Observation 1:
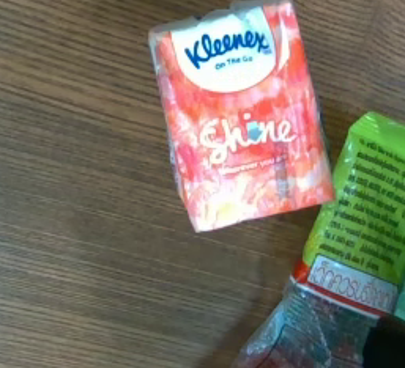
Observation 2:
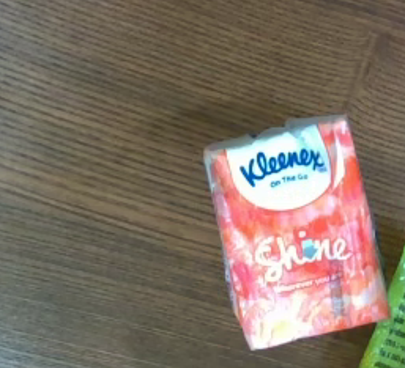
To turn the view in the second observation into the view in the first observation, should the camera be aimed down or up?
down
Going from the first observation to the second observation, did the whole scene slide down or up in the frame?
down
